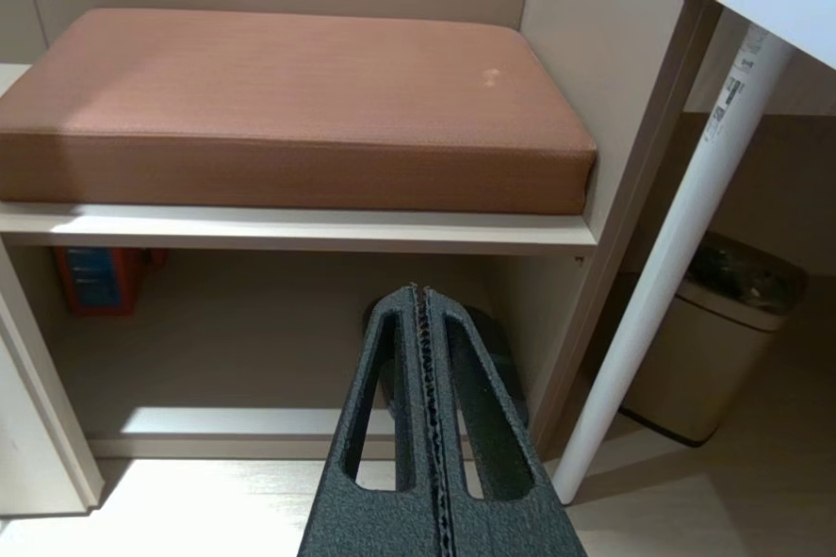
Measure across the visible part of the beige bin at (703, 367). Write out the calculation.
Actual span ~ 32.2 cm
Edge pixels: (669, 436), (760, 252)
Span in pixels = sqrt((760 - 669)**2 + (436 - 252)**2) = 205 px
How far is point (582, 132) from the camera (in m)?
0.691
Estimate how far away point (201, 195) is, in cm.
69.2
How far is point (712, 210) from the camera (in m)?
0.564
